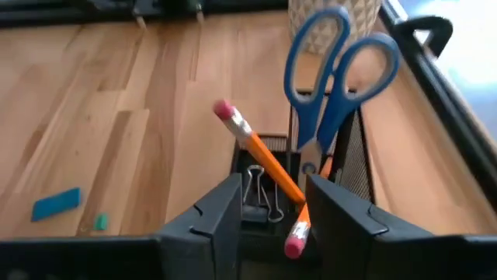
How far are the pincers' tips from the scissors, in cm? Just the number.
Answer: 9.8
